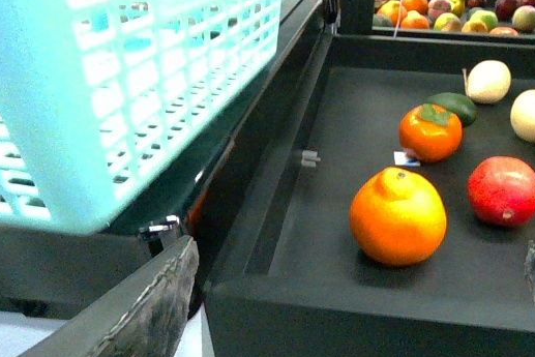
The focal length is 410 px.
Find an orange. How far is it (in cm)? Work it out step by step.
Position in the image: (397, 214)
Edges: (363, 184), (432, 253)
Span in the image = sqrt((432 - 363)^2 + (253 - 184)^2) = 98 px
True span ≈ 9.6 cm
Depth = focal length * true span / span in the image = 410 * 9.6 / 98 = 40.2 cm
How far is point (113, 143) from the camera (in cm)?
18.5
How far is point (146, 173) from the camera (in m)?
0.218
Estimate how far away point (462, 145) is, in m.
0.661
